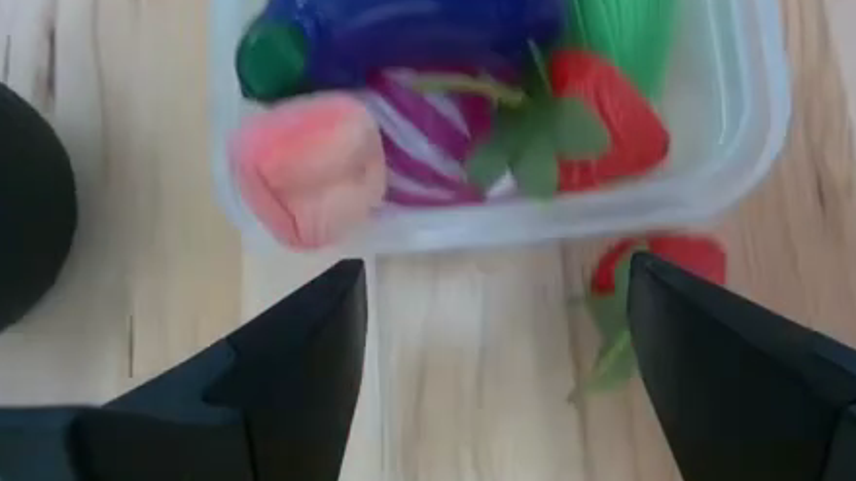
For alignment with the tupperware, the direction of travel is right.
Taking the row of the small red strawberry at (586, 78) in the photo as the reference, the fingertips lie below it.
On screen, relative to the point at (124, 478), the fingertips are higher.
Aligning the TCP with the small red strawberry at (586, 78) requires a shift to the right.
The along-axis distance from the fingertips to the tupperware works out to 2.5 cm.
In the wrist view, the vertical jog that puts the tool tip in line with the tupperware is 2.6 cm up.
